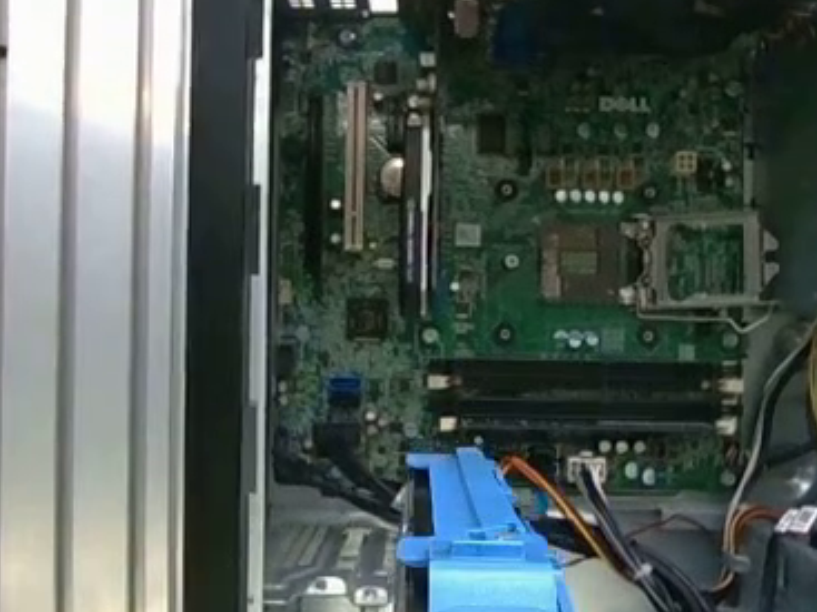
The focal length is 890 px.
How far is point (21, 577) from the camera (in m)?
0.477
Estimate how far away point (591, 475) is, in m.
0.430
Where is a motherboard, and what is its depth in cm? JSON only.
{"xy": [519, 259], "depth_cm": 46.0}
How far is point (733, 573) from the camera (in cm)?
43.4
